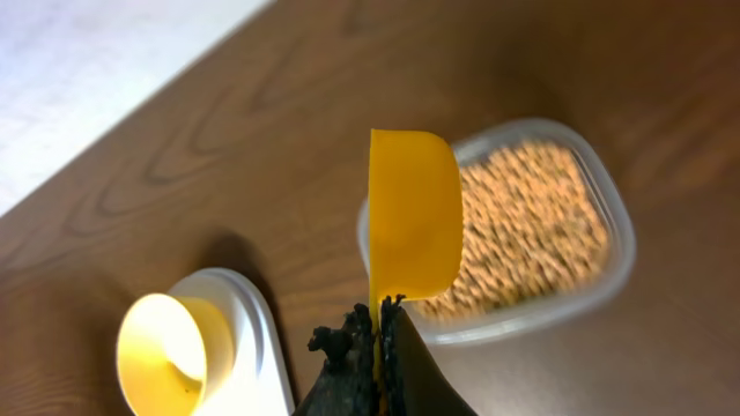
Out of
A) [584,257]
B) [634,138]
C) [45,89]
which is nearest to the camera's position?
[584,257]

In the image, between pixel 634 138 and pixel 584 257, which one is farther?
pixel 634 138

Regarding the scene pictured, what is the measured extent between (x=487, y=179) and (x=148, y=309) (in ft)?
1.082

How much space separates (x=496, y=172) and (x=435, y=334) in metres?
0.114

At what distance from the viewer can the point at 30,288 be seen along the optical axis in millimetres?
602

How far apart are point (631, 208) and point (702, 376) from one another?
0.374 ft

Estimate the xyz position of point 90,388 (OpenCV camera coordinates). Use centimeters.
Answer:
(-38.0, 25.2, 51.2)

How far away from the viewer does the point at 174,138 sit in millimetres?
479

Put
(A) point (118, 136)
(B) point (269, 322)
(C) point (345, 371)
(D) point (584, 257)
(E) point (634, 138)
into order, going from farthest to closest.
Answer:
(A) point (118, 136) → (B) point (269, 322) → (E) point (634, 138) → (D) point (584, 257) → (C) point (345, 371)

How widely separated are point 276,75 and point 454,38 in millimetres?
196

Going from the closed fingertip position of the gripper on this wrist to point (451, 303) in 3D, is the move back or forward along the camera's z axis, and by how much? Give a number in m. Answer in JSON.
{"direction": "forward", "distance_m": 0.164}

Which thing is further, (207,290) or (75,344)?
(75,344)

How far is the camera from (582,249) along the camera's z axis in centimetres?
22.6

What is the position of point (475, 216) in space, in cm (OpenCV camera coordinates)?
(7.6, 0.7, 25.9)

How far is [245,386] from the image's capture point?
0.357 m

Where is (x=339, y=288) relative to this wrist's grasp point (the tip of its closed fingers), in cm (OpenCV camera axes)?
(-2.6, 4.4, 26.3)

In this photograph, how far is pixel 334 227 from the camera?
14.41 inches

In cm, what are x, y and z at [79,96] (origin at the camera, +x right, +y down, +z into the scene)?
(-35.9, -13.7, 46.5)

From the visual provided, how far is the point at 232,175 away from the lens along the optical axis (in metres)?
0.430

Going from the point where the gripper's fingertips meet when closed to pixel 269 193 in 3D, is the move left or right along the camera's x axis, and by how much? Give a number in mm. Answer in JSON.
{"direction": "left", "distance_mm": 103}

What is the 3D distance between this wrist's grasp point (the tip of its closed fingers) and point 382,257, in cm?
2.2

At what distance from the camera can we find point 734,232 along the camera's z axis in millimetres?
239

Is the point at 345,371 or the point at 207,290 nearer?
the point at 345,371

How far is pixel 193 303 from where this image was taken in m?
0.346

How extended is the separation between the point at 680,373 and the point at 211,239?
0.438 meters

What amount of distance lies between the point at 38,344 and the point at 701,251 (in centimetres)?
82.4

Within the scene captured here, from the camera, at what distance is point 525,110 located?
0.300 m
